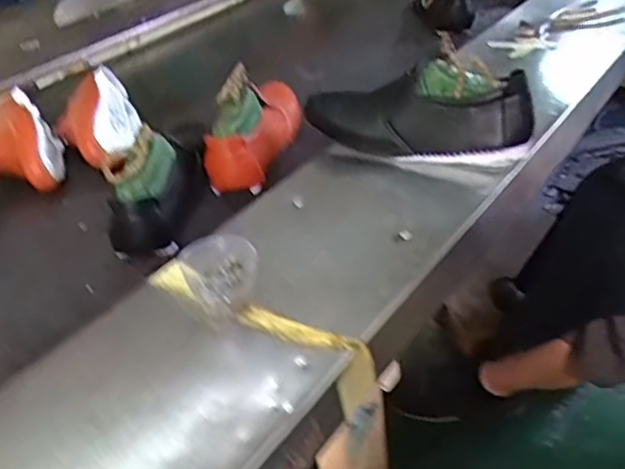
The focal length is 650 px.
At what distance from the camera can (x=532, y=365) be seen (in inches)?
40.62

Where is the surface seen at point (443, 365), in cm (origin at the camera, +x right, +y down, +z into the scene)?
(27.7, 27.9, 138.3)

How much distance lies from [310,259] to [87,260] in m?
0.28

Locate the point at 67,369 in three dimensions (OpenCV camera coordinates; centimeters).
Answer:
(-20.2, 11.1, 53.7)

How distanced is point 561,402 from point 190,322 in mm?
953

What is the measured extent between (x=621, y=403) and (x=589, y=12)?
2.423ft

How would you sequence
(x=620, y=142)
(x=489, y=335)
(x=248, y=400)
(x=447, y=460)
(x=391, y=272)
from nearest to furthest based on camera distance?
(x=248, y=400) → (x=391, y=272) → (x=447, y=460) → (x=489, y=335) → (x=620, y=142)

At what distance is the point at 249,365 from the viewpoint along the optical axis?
51.1 centimetres

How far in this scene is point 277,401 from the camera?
0.47 metres

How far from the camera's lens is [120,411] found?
1.593 ft

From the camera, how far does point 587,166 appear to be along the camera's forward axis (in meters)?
1.77

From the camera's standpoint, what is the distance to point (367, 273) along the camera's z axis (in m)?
0.59

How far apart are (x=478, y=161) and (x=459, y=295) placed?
723 millimetres

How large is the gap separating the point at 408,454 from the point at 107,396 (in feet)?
2.58

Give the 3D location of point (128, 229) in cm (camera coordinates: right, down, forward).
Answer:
(-19.9, -0.6, 70.4)

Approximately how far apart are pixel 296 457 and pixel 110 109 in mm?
653

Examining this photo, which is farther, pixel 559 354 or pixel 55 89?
pixel 55 89

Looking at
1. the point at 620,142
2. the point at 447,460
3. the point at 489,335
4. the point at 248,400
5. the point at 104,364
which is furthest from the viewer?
the point at 620,142

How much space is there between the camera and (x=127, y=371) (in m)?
0.52

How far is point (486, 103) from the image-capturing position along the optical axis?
0.70 m

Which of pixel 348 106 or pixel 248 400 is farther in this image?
pixel 348 106

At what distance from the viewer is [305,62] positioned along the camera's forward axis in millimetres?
1119

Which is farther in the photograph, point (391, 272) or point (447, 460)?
point (447, 460)
